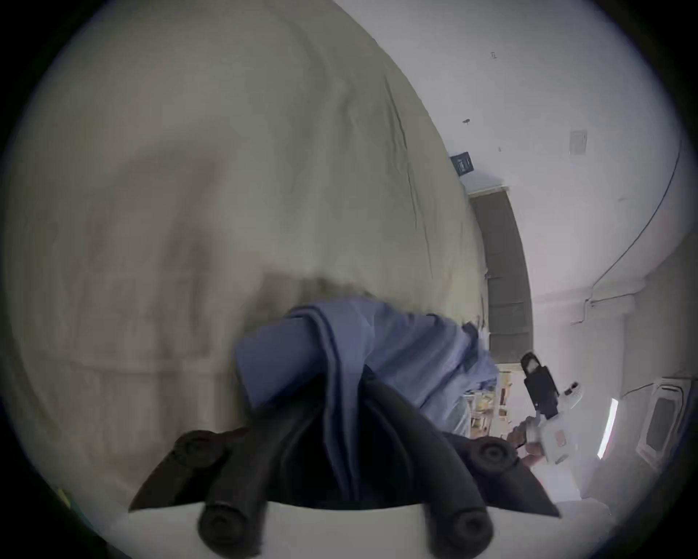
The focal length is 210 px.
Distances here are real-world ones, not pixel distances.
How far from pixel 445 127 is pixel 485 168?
1.421 ft

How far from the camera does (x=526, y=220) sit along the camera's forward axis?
1371 mm

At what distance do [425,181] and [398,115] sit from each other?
0.427 ft

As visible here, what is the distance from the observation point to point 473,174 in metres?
1.129

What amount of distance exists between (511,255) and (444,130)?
82.5 cm

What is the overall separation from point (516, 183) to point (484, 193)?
0.295 metres

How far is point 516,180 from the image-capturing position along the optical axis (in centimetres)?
104.6

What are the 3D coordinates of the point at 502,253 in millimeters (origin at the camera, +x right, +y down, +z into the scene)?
(923, -165, 1019)

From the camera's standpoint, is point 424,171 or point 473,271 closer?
point 424,171

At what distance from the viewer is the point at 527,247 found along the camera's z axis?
4.844ft

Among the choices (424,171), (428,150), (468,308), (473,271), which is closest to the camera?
(424,171)

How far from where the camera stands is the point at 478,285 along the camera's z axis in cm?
74.1

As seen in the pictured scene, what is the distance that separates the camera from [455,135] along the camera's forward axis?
0.894 m

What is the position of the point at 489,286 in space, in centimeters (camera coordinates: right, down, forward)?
(81.2, 3.3, 101.6)

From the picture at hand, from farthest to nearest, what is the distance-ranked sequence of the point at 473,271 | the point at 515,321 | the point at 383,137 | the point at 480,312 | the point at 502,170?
the point at 502,170
the point at 515,321
the point at 480,312
the point at 473,271
the point at 383,137

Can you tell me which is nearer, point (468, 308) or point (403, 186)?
point (403, 186)

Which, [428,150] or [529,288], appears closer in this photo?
[428,150]

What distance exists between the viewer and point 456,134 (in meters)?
0.882

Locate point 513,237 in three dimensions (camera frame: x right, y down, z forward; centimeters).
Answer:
(101.5, -26.5, 99.3)

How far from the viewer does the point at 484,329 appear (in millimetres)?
839

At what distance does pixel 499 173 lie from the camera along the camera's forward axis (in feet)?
3.436

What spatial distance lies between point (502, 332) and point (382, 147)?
1.146 metres

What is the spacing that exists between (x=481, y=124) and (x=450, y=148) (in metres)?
0.259
